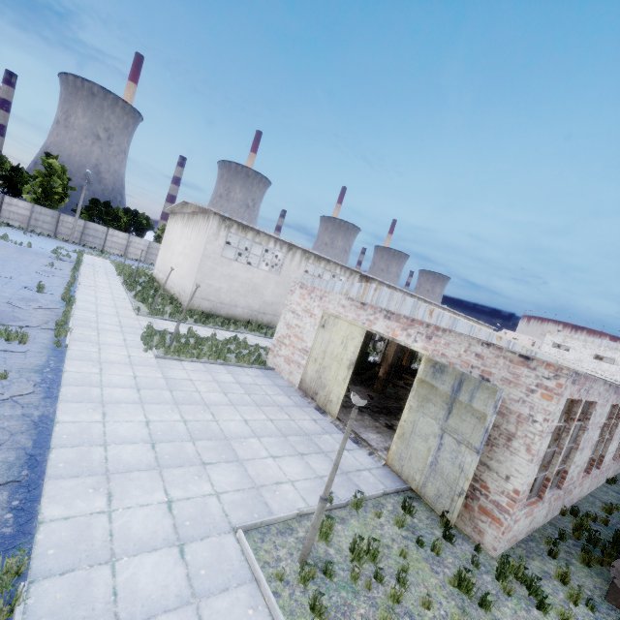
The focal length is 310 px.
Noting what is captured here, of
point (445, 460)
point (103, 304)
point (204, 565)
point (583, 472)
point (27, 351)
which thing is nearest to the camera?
point (204, 565)

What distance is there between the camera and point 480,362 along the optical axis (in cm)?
879

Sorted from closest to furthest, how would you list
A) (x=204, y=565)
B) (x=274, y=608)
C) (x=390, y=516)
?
(x=274, y=608)
(x=204, y=565)
(x=390, y=516)

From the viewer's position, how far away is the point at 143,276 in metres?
35.5

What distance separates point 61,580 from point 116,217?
185 feet

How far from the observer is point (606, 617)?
22.6 feet

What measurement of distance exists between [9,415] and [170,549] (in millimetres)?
5147

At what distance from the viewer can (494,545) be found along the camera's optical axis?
25.2 feet

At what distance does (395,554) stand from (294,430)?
4837 mm

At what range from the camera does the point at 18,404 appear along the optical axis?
24.7 ft

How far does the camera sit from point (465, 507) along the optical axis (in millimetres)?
8336

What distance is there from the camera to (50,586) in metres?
4.17

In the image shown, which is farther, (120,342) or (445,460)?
(120,342)

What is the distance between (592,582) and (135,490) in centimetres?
1133

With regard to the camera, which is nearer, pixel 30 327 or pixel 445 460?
pixel 445 460

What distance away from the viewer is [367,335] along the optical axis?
21438 mm

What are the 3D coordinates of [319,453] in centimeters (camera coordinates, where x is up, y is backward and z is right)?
(-454, -977, 29)

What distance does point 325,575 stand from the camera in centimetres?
565

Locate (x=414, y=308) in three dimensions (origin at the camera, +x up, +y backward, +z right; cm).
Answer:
(5, -1055, 355)

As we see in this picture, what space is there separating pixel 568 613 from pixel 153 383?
12.2 meters

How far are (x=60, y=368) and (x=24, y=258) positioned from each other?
21.4 metres

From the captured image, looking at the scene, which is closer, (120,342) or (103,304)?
(120,342)

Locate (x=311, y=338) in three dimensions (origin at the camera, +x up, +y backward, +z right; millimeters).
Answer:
(-1371, -14867, 70)
